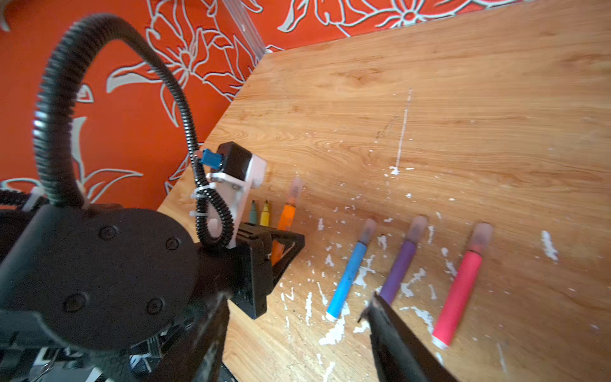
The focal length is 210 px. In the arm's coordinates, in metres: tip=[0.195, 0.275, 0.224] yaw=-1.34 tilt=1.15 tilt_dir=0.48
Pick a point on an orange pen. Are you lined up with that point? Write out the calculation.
Orange pen: pixel (278, 251)
Where the gripper would land if lowered straight down: (382, 331)
Gap right in the picture ≈ -0.083 m
Gap up in the picture ≈ 0.072 m
Picture right, in the arm's axes = (cos(yaw), sin(yaw)) = (cos(-1.34), sin(-1.34)) = (0.229, -0.973)
Picture up, in the arm's axes = (-sin(yaw), cos(yaw)) = (0.973, 0.229)
Move = gap right × picture right + gap up × picture up = -0.083 × (0.229, -0.973) + 0.072 × (0.973, 0.229) = (0.051, 0.097) m
Goal = tip + move = (0.195, 0.275) + (0.051, 0.097) = (0.246, 0.372) m
Distance to move = √(0.051² + 0.097²) = 0.110 m
Lined up (within 0.02 m)? 0.110 ≥ 0.02, so no
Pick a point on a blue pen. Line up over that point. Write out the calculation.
Blue pen: pixel (342, 291)
Where the gripper would land if lowered straight down: (382, 331)
Gap right in the picture ≈ -0.037 m
Gap up in the picture ≈ 0.042 m
Picture right, in the arm's axes = (cos(yaw), sin(yaw)) = (cos(-1.34), sin(-1.34)) = (0.229, -0.973)
Picture up, in the arm's axes = (-sin(yaw), cos(yaw)) = (0.973, 0.229)
Move = gap right × picture right + gap up × picture up = -0.037 × (0.229, -0.973) + 0.042 × (0.973, 0.229) = (0.032, 0.046) m
Goal = tip + move = (0.195, 0.275) + (0.032, 0.046) = (0.227, 0.321) m
Distance to move = √(0.032² + 0.046²) = 0.056 m
Lined up before moving (within 0.02 m)? 0.056 ≥ 0.02, so no
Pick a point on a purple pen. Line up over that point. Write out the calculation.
Purple pen: pixel (418, 223)
Where the gripper would land if lowered straight down: (382, 331)
Gap right in the picture ≈ 0.071 m
Gap up in the picture ≈ 0.107 m
Picture right, in the arm's axes = (cos(yaw), sin(yaw)) = (cos(-1.34), sin(-1.34)) = (0.229, -0.973)
Picture up, in the arm's axes = (-sin(yaw), cos(yaw)) = (0.973, 0.229)
Move = gap right × picture right + gap up × picture up = 0.071 × (0.229, -0.973) + 0.107 × (0.973, 0.229) = (0.120, -0.045) m
Goal = tip + move = (0.195, 0.275) + (0.120, -0.045) = (0.315, 0.230) m
Distance to move = √(0.120² + (-0.045)²) = 0.128 m
Lined up before moving (within 0.02 m)? 0.128 ≥ 0.02, so no
